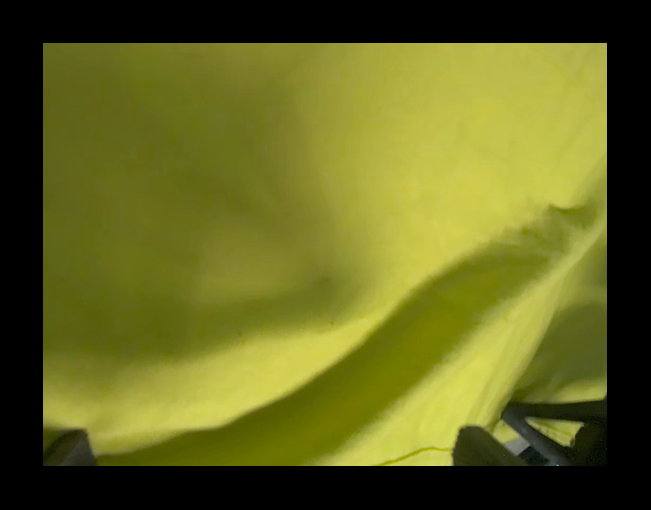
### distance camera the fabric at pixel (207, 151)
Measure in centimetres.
approximately 8.8 centimetres

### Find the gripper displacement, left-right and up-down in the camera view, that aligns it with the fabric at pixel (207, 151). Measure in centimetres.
1.5 centimetres left, 6.4 centimetres up

